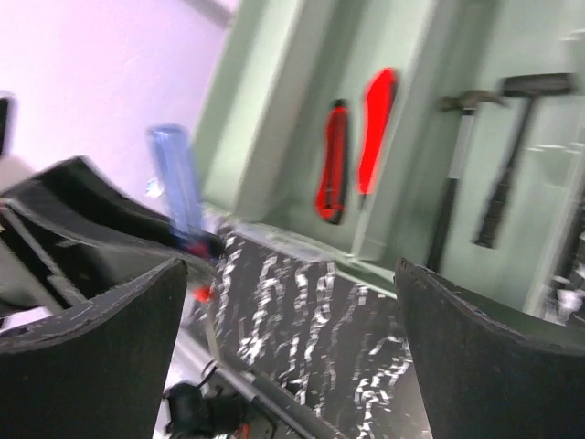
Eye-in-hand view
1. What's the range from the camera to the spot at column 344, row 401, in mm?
493
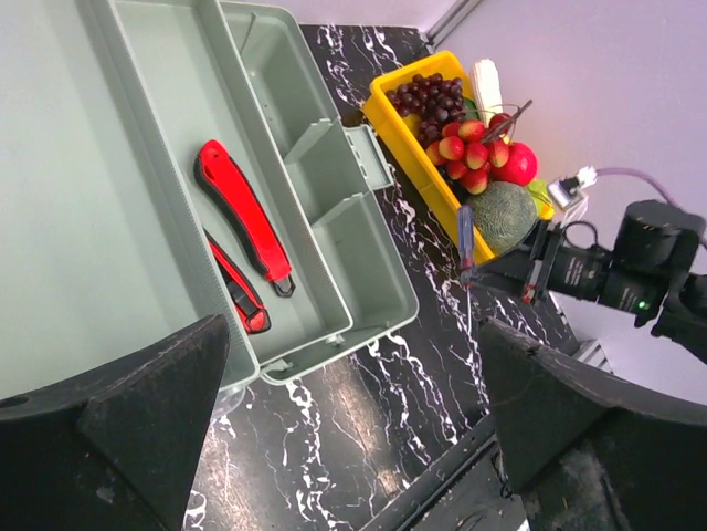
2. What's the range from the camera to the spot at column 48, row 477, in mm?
63
